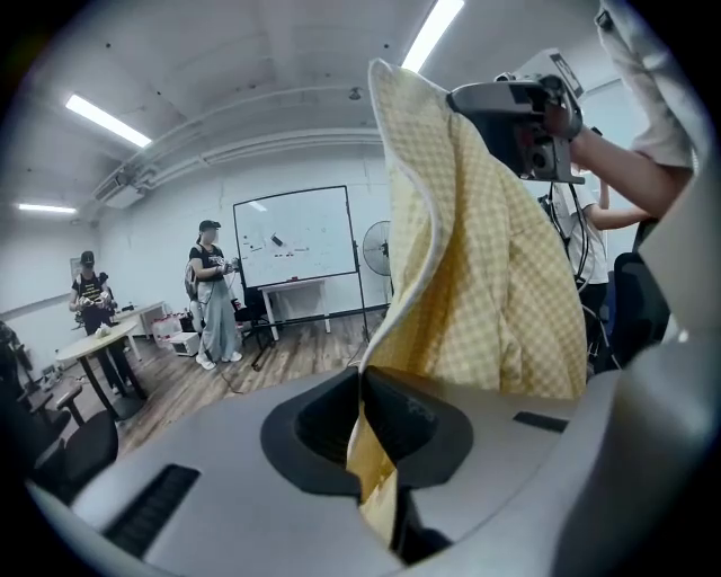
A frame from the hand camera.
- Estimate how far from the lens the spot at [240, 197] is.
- Estimated at 2252 mm.
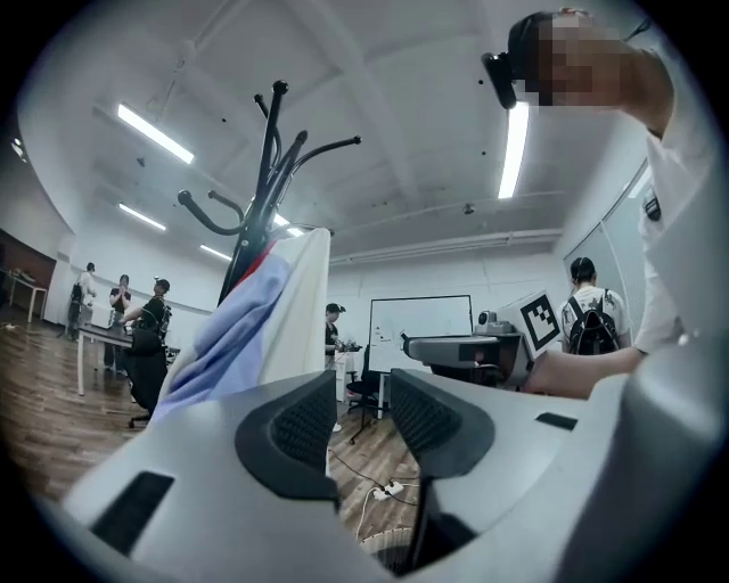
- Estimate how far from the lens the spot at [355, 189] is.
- Estimated at 2876 mm.
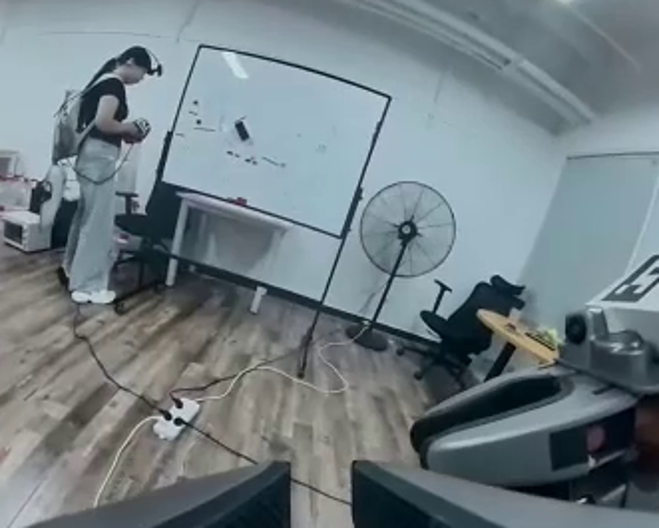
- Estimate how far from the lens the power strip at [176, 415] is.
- Estimated at 1031 mm.
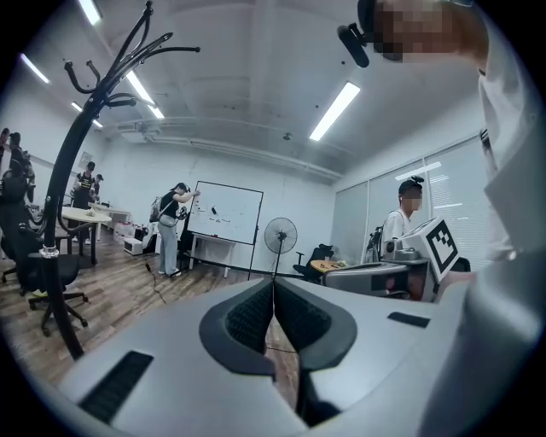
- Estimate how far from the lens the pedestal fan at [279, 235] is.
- Estimated at 2804 mm.
